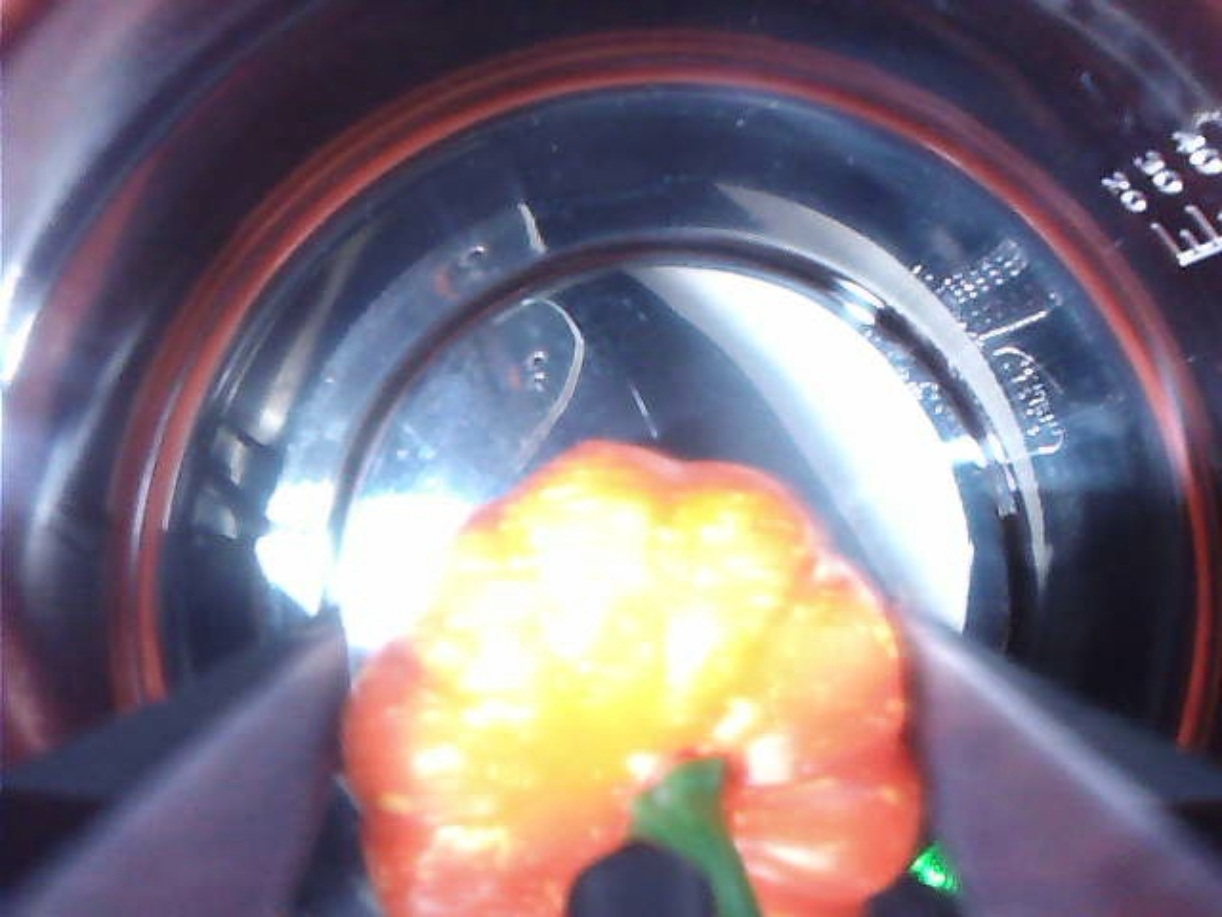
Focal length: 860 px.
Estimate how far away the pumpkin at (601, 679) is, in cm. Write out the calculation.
Real size ~ 6.4 cm
Edge pixels: (358, 679), (904, 679)
Size in the image = 904 - 358 = 546 px
Distance = focal length * real size / size in the image = 860 * 6.4 / 546 = 10.1 cm
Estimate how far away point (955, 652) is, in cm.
9.6
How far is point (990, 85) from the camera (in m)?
0.13
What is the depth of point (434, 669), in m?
0.10
